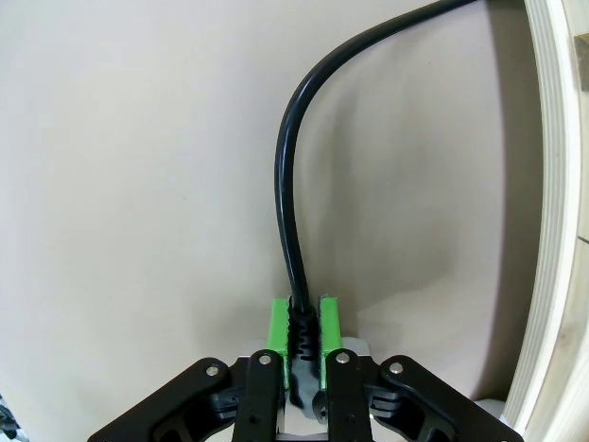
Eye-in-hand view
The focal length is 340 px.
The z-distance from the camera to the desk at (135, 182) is 154 mm.
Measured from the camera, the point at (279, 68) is 139 mm away.
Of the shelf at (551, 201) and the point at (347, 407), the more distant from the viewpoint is the shelf at (551, 201).
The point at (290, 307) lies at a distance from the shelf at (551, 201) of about 119 mm.
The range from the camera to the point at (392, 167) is 146 mm.
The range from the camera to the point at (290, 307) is 147 mm.
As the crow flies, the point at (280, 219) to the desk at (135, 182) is 77 mm.
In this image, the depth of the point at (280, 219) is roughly 133 mm.
